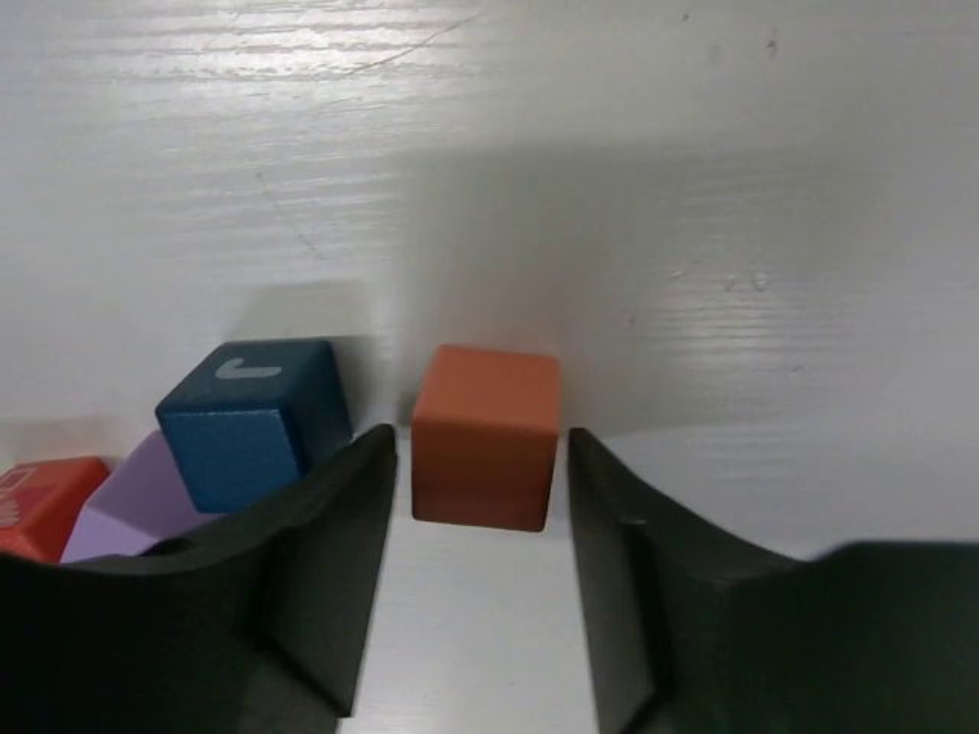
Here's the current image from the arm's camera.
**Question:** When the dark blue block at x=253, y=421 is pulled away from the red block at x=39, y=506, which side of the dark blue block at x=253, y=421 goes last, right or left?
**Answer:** left

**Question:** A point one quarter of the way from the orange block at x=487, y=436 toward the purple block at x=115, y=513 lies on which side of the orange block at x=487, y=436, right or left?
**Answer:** left

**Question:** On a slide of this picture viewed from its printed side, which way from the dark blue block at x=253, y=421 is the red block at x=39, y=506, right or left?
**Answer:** left

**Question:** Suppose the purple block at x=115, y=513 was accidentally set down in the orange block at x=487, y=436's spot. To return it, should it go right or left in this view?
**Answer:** left

